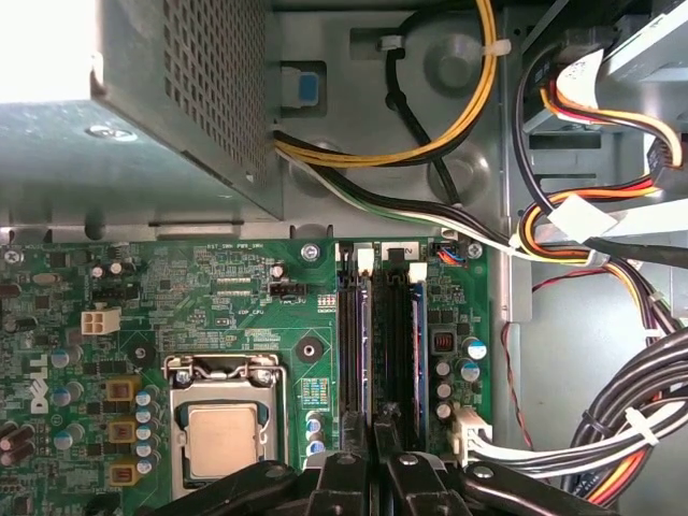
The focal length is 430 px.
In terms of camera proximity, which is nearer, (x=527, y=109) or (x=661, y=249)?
(x=661, y=249)

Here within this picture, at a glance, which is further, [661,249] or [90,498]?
[90,498]

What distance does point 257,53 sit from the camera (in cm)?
14.5

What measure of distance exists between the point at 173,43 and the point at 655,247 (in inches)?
5.39

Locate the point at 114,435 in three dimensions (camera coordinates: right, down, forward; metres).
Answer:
(-0.099, 0.075, 0.183)

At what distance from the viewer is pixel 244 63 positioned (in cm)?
12.5

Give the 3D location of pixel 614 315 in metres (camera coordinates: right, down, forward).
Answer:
(0.131, 0.025, 0.204)

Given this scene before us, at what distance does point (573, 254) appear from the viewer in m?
0.165

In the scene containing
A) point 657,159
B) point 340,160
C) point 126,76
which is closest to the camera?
point 126,76

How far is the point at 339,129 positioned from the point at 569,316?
141 mm

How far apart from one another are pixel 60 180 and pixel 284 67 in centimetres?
13.1

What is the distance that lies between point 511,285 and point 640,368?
0.064 m

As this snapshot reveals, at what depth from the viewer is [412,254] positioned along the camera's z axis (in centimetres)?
18.5

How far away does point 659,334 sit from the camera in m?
0.146

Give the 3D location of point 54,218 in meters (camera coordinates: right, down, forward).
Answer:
(-0.118, -0.018, 0.173)

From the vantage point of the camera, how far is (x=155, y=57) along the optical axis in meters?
0.062

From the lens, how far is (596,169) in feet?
0.634

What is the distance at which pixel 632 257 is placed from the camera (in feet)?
0.421

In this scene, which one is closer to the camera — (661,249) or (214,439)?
(661,249)

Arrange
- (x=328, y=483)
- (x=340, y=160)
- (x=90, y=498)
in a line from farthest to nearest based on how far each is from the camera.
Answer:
(x=90, y=498) → (x=340, y=160) → (x=328, y=483)

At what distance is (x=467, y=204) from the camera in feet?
0.653

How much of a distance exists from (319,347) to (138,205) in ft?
0.306

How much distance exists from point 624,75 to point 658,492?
0.202m
